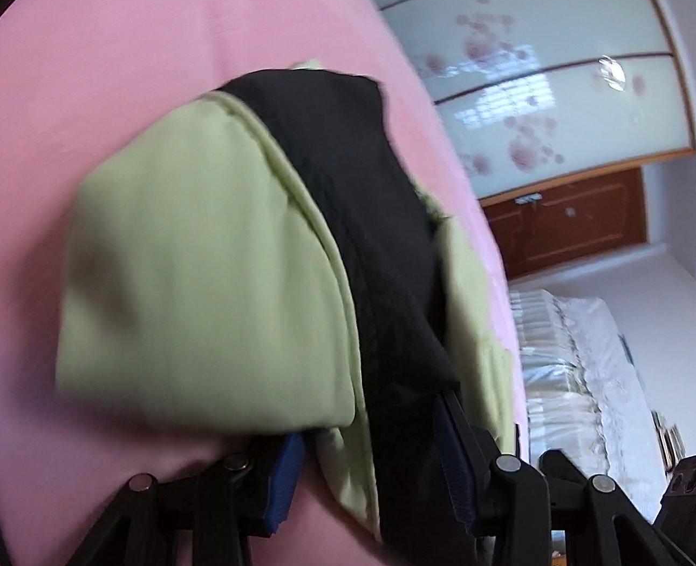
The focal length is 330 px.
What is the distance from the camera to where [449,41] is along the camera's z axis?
1472 millimetres

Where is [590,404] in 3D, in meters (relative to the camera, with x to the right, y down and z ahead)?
(1.145, 0.548, 1.193)

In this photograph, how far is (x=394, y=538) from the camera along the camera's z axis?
4.66 inches

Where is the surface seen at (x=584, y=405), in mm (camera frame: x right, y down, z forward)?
(1103, 550, 1192)

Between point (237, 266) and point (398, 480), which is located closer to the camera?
point (237, 266)

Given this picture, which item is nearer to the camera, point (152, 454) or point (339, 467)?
point (152, 454)

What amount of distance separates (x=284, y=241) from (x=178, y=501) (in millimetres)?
74

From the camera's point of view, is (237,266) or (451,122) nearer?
(237,266)

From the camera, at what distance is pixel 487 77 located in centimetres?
155.8

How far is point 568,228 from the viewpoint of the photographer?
242.9 cm

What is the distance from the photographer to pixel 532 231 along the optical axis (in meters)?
2.55

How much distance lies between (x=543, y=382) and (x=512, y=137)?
146.0cm

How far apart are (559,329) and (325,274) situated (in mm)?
1952

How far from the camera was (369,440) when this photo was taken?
0.11 meters

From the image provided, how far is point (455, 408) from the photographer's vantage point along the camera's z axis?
0.331 ft

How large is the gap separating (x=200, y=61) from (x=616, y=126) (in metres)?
2.46

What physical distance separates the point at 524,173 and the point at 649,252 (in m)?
1.74

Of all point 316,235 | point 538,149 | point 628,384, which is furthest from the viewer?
point 538,149

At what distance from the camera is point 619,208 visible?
2161 millimetres

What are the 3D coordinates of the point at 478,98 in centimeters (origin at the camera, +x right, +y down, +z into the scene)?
(74.8, -112.2, 165.8)

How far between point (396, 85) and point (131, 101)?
0.51 metres

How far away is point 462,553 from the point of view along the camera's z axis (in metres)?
0.11

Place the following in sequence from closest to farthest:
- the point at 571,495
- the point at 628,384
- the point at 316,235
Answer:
the point at 571,495
the point at 316,235
the point at 628,384
